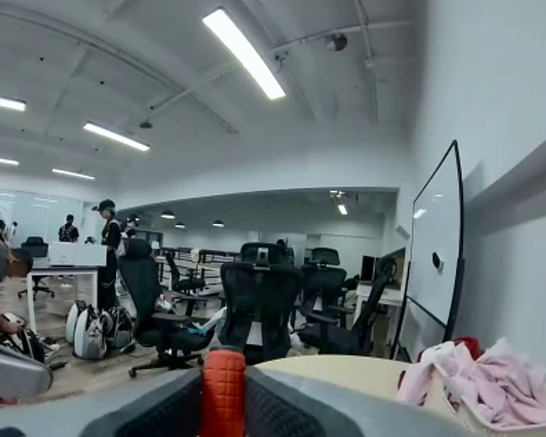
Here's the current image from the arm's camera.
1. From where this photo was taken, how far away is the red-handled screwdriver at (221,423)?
0.07 meters.
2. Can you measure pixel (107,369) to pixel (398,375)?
1.89 meters.
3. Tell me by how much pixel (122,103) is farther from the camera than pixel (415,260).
1.44 meters.
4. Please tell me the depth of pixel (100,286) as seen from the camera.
1.70 meters.
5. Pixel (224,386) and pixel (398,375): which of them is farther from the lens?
Pixel (398,375).
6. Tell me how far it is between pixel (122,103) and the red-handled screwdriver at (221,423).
4.70 meters.
